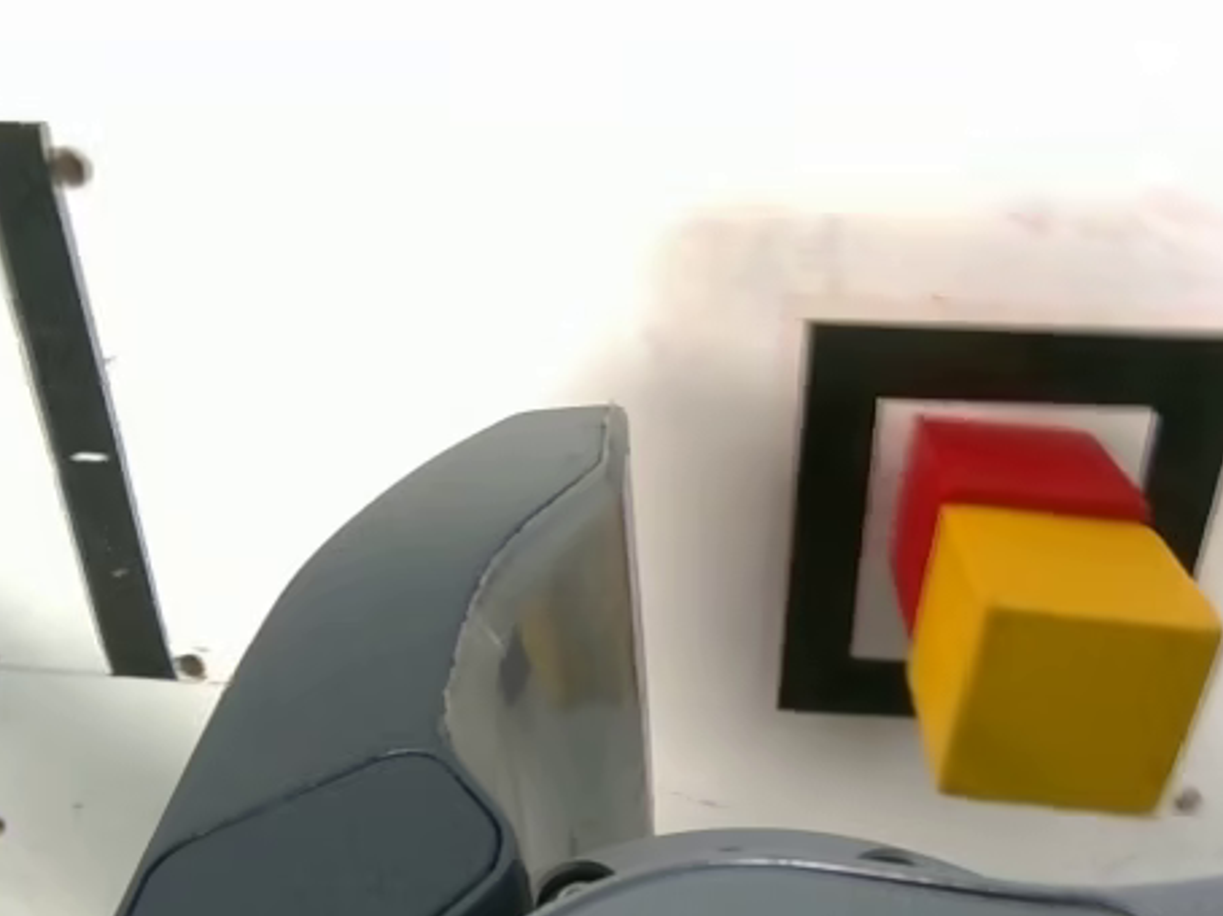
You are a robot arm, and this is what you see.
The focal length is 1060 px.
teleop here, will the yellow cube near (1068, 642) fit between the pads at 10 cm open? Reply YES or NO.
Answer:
YES
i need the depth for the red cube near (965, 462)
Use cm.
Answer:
I'd estimate 22.0 cm.
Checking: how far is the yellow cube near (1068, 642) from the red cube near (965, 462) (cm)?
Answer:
Somewhere around 5.5 cm.
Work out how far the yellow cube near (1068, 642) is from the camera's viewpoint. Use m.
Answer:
0.175 m from the camera.
